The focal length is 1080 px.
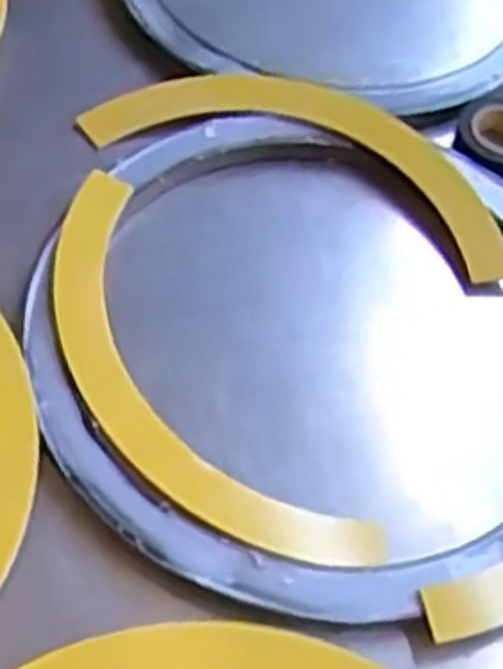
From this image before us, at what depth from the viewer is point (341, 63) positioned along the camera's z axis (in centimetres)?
76.4

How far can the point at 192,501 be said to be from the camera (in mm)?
549

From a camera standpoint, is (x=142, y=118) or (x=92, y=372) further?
(x=142, y=118)

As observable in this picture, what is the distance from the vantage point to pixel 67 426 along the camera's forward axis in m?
0.566

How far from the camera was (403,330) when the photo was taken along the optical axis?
64.7 centimetres

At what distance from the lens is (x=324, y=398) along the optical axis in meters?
0.612

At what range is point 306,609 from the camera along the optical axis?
0.524 meters

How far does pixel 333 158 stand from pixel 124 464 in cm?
26.1

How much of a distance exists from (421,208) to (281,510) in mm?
236

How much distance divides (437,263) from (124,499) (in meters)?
0.254

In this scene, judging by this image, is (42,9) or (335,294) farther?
(42,9)

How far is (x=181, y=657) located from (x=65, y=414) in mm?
146

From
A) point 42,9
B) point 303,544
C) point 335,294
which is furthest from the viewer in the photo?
point 42,9

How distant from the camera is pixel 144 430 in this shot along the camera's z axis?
565 mm

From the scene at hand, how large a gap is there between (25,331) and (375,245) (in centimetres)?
22.5

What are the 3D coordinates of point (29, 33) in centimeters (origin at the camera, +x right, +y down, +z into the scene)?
(-15.5, -21.0, 75.0)

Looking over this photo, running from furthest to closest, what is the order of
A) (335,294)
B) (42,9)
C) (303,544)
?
(42,9) → (335,294) → (303,544)

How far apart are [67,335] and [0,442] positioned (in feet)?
0.253

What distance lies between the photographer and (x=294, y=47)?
30.60 inches

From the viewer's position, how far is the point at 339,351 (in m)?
0.633

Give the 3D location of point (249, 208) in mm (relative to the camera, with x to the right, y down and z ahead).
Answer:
(-1, -80, 684)

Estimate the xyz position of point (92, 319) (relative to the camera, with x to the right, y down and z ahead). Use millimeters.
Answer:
(-89, -8, 598)
